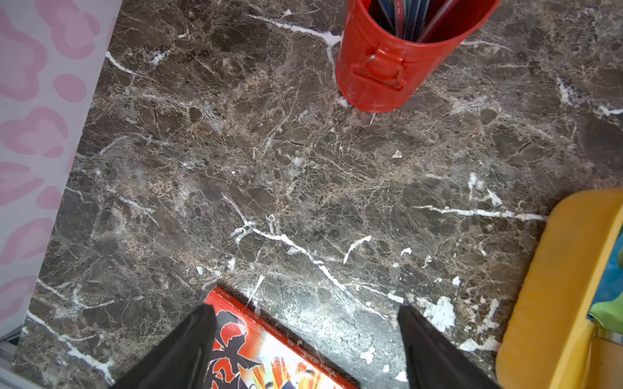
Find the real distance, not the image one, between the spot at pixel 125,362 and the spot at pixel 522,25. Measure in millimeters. about 578 mm
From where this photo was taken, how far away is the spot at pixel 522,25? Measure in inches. about 9.2 in
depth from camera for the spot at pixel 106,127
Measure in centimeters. about 26.3 cm
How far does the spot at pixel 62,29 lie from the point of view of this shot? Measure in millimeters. about 253 mm
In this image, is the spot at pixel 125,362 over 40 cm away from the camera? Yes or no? no
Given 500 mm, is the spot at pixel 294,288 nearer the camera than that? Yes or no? yes
